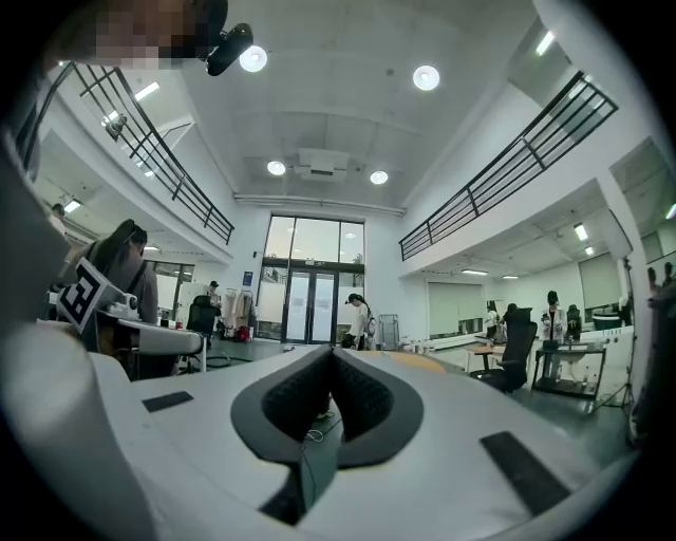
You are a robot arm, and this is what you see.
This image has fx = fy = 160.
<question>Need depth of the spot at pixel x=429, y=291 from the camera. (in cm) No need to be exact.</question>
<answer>Maybe 506 cm.</answer>
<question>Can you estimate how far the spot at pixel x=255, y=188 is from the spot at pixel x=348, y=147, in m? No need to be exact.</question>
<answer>3.43 m</answer>
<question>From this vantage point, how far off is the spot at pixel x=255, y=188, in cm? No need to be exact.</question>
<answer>About 497 cm.</answer>
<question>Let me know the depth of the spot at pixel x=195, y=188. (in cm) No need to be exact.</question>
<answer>Roughly 265 cm from the viewpoint.</answer>
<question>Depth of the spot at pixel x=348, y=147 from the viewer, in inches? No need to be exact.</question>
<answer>Roughly 156 in.</answer>
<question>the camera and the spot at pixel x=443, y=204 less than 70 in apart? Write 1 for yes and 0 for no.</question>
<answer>0</answer>
